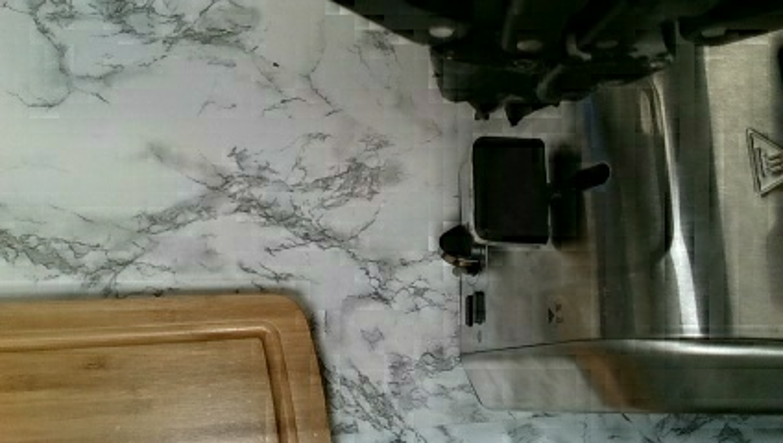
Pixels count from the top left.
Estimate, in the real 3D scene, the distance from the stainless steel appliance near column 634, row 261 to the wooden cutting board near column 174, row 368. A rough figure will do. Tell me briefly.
Somewhere around 0.23 m.
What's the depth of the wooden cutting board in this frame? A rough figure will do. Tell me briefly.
Looks like 0.29 m.
